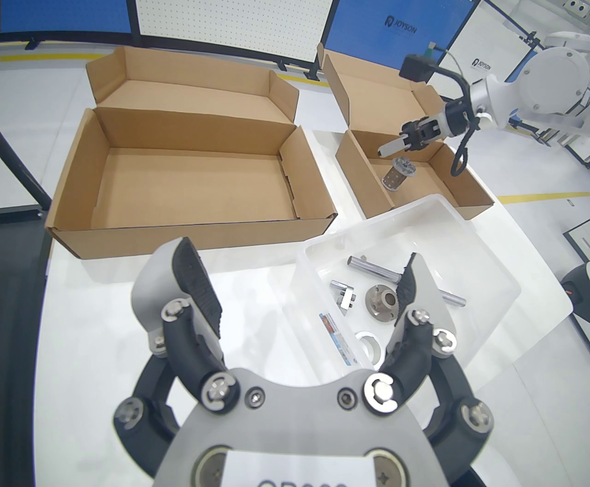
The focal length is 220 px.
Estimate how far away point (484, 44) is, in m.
1.903
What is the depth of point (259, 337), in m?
0.269
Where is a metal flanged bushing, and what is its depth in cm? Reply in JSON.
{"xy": [381, 303], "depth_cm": 31.5}
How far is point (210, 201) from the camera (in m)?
0.352
